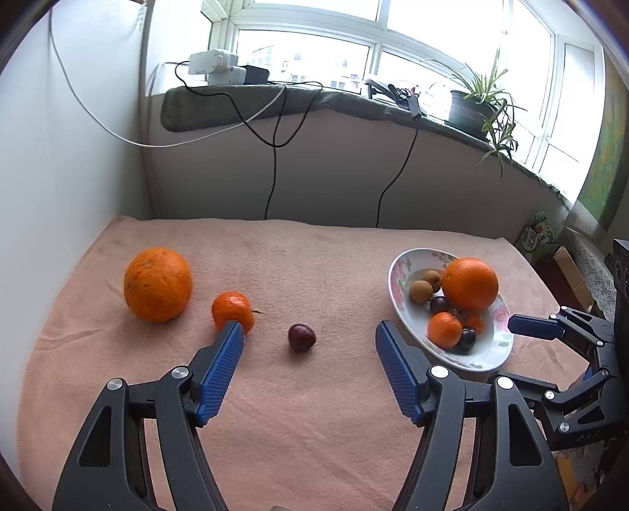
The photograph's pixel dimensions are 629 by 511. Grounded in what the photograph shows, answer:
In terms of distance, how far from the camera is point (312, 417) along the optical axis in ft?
0.51

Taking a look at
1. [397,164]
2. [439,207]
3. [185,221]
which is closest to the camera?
[185,221]

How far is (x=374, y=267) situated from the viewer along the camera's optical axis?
11.87 inches

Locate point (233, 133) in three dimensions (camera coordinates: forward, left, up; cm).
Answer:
(37.1, 13.6, 22.7)

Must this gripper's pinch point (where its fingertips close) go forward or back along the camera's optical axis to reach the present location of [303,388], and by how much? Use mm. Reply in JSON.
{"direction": "forward", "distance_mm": 44}

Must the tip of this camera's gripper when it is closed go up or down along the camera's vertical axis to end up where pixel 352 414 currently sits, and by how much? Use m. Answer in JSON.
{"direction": "down", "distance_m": 0.085}

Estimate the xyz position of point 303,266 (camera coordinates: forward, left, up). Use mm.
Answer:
(284, 7, -6)

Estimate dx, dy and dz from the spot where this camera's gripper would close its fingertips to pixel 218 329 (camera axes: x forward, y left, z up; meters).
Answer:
(0.056, 0.076, -0.023)

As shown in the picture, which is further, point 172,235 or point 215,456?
point 172,235

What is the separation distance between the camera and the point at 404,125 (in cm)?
39.7

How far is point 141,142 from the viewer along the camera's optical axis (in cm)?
34.5

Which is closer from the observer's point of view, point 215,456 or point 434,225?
point 215,456

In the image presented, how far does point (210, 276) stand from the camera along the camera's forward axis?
0.817 feet

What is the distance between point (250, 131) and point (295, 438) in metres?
0.44

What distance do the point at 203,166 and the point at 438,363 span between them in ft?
1.56

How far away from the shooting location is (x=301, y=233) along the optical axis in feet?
1.08

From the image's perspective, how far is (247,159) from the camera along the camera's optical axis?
1.330ft

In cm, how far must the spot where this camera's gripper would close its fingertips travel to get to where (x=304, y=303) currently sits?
11.2

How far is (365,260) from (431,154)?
1.085 ft

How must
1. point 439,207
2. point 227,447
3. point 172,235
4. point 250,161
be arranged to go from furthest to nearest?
point 439,207 → point 250,161 → point 172,235 → point 227,447

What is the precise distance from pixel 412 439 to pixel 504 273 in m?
0.36

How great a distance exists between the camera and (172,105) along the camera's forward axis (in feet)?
1.02

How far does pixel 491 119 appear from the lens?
35.1 cm

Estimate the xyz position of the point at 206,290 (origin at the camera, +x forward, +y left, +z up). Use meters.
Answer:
(0.236, 0.108, -0.031)

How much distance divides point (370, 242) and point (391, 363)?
0.27 m

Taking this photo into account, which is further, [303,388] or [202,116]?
[202,116]

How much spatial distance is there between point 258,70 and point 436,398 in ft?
1.75
